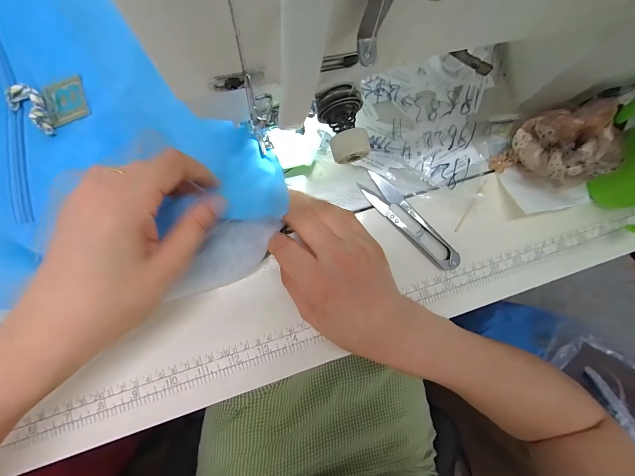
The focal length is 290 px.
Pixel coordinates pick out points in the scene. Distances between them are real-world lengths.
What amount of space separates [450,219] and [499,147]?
92 millimetres

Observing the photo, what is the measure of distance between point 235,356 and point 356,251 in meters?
0.14

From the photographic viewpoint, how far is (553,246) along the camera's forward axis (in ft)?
0.97

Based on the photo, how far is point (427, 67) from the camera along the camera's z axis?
286 mm

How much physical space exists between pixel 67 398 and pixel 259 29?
0.986 feet

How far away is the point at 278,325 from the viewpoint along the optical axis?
25.5 centimetres

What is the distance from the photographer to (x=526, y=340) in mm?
687

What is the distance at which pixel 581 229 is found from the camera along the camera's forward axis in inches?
11.75

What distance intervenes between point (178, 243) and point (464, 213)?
25.5 cm

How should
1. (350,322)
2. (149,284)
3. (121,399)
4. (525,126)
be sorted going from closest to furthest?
(149,284), (350,322), (121,399), (525,126)

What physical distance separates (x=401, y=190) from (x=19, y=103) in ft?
1.11

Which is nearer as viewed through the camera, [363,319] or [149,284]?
[149,284]

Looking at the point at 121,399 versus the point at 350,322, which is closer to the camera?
the point at 350,322

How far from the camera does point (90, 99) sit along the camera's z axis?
0.24 metres

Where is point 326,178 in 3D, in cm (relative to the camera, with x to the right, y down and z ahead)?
(0.9, -5.6, 27.3)

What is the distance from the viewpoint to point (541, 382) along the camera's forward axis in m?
0.26

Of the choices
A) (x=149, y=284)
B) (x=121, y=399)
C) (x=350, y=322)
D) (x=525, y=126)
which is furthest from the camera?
(x=525, y=126)

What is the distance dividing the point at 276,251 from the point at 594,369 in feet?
2.67

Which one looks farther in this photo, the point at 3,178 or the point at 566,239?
the point at 566,239

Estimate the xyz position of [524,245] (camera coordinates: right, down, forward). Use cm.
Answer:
(20.8, 0.7, 28.9)

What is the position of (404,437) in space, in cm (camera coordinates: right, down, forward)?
(12.8, 29.2, 42.0)

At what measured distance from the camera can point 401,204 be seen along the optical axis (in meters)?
0.28

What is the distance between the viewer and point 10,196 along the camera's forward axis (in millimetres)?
219
